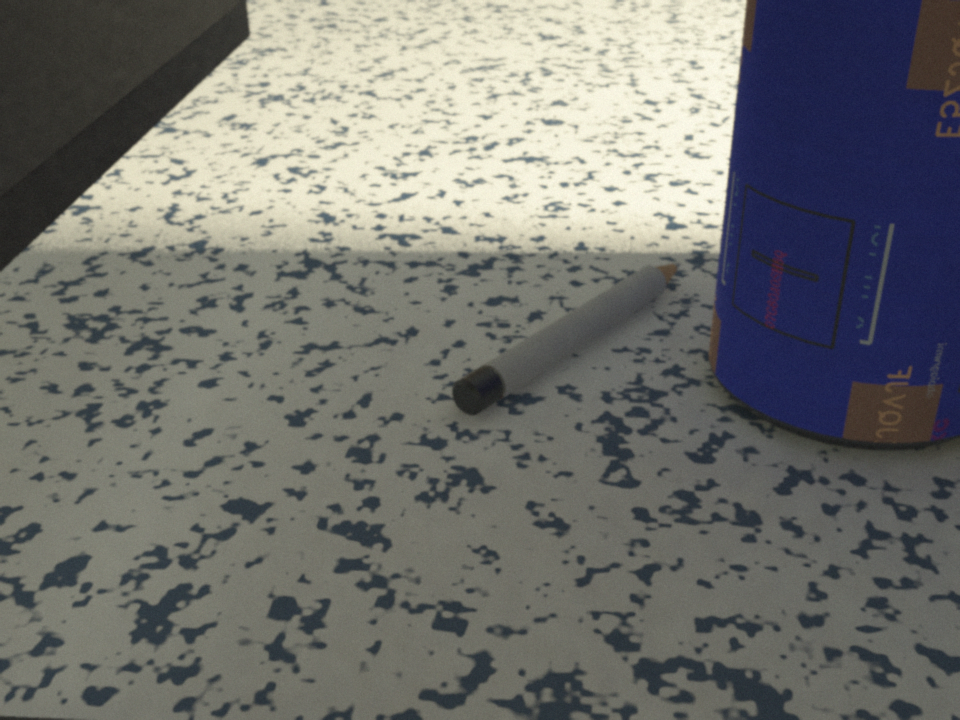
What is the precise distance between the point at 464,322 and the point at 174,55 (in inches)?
4.45

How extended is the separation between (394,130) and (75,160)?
0.960 ft

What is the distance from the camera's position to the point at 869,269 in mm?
238

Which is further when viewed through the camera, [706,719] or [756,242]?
[756,242]

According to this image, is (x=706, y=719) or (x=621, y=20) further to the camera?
(x=621, y=20)

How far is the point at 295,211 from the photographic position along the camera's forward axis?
1.316ft

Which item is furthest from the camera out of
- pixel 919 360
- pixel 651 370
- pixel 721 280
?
pixel 651 370

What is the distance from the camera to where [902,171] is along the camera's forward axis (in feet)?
0.74

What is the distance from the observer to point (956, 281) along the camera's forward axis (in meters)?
0.24

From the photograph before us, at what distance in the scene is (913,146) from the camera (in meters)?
0.22

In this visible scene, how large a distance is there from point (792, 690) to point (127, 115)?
6.73 inches

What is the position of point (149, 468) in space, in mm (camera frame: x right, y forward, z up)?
(-78, 259, -26)

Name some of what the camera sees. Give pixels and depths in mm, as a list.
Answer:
- pen (559,339): 295 mm

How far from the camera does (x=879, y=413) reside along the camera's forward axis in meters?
0.25

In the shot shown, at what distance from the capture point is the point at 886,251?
0.23m

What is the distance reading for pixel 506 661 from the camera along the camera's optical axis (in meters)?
0.20

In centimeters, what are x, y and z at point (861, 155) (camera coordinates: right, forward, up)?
(7.9, 22.8, 4.2)

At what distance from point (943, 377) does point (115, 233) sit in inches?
10.76
